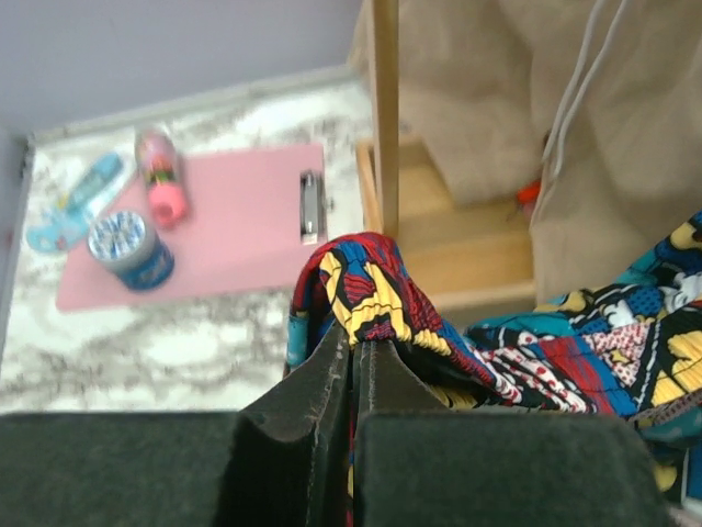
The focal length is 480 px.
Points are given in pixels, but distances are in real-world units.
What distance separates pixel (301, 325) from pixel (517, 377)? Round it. It's about 9 cm.
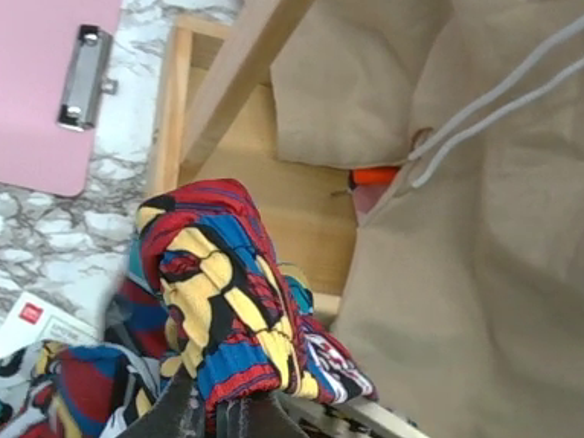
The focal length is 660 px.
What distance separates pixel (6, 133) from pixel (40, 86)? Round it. It's about 5 cm.
